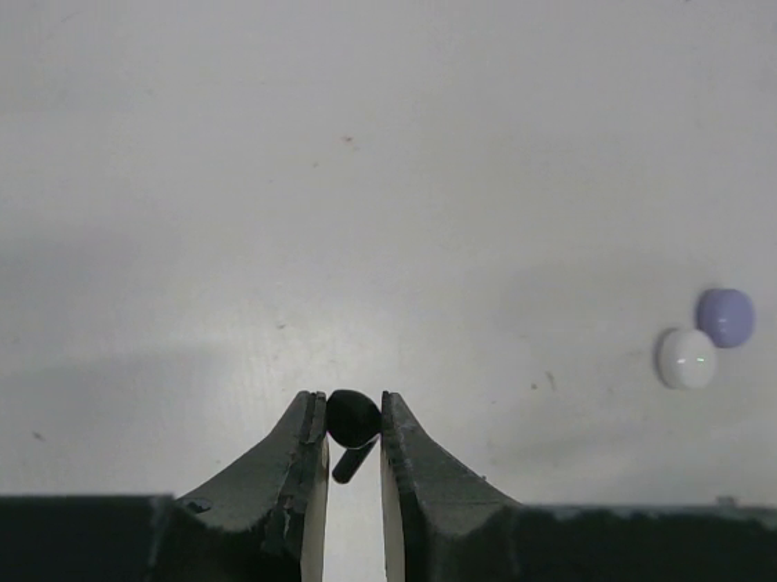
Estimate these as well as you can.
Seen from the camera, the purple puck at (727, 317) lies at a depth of 43.1 centimeters.
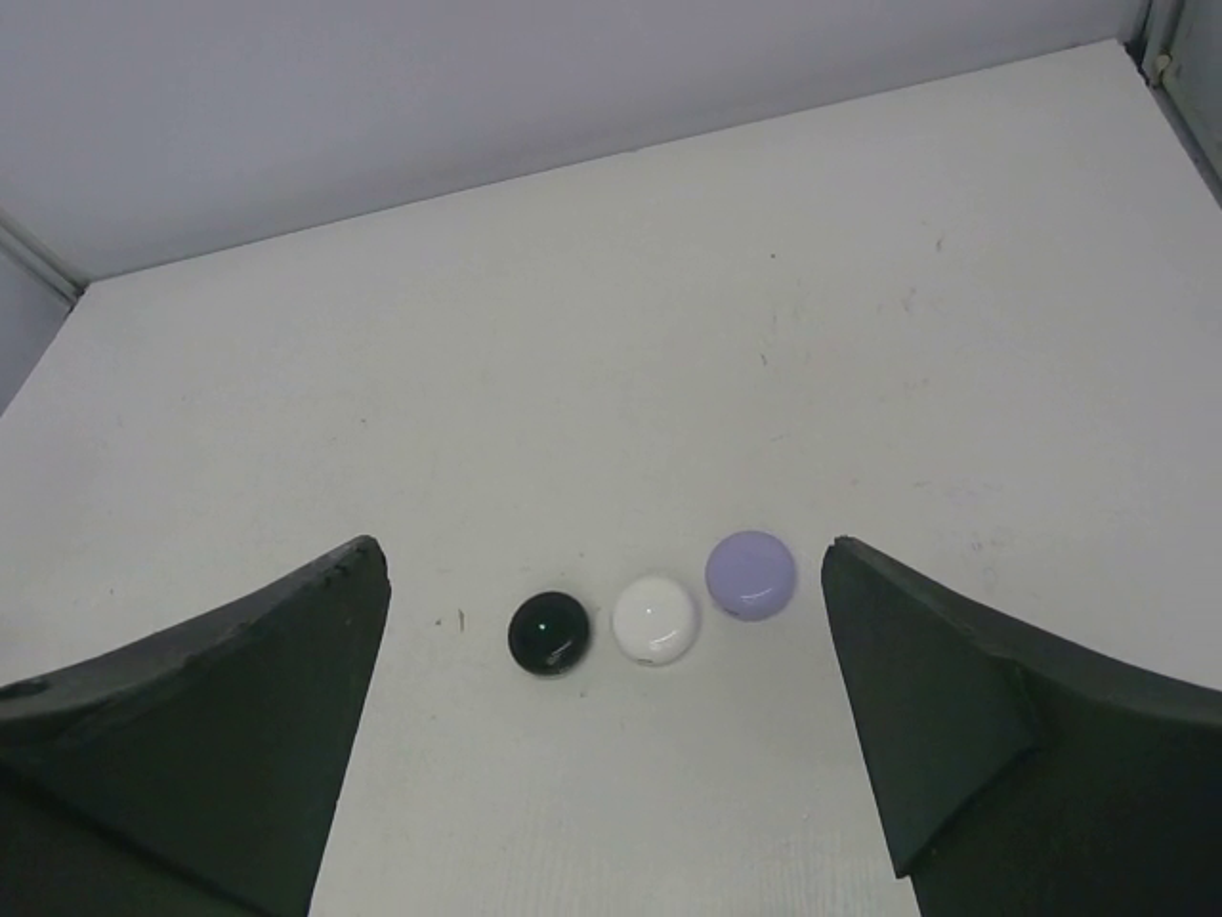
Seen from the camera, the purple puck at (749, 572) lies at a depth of 40.4 centimeters.
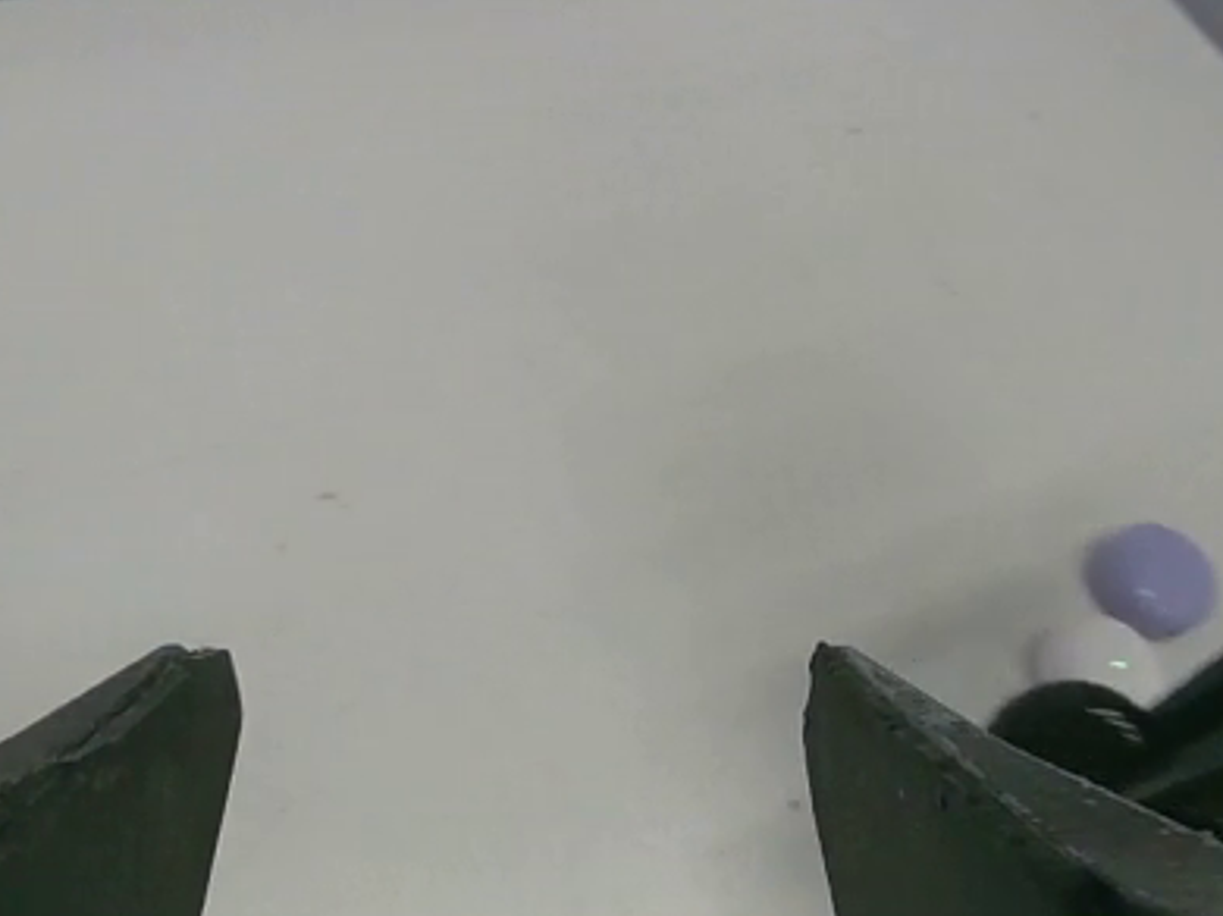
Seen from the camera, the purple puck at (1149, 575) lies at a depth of 50.7 centimeters.
